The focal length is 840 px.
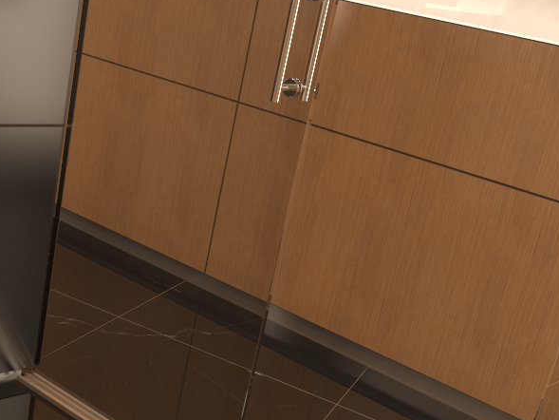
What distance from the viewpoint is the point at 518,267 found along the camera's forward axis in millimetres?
3181

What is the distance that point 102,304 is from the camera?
2.67 m

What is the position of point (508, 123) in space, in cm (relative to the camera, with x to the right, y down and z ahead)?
(82, -31, 314)

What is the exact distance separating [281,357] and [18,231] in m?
1.33

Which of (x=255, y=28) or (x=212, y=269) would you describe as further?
(x=212, y=269)

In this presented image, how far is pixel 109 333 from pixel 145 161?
0.59 metres

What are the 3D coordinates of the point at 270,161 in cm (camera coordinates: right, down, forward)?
(-2, -13, 225)

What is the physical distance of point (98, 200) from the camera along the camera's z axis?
2620mm

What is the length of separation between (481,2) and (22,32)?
5.42 feet

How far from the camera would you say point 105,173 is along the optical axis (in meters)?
2.59

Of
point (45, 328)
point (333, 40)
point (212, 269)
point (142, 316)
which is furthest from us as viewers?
point (333, 40)

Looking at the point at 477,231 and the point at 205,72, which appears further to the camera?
the point at 477,231

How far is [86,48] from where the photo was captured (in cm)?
256

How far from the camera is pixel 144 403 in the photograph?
8.61ft

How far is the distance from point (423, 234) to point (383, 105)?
53cm

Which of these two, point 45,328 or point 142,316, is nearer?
point 142,316

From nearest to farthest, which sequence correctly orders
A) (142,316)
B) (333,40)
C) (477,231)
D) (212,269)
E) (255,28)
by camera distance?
(255,28)
(212,269)
(142,316)
(477,231)
(333,40)

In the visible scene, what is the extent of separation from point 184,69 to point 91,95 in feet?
1.24

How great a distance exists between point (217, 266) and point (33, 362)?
94 centimetres

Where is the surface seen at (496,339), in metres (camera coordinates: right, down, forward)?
(0.82, 0.49, 3.26)

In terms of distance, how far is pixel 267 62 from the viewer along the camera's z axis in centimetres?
222

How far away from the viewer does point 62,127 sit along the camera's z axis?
2663mm

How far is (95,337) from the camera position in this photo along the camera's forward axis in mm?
2707
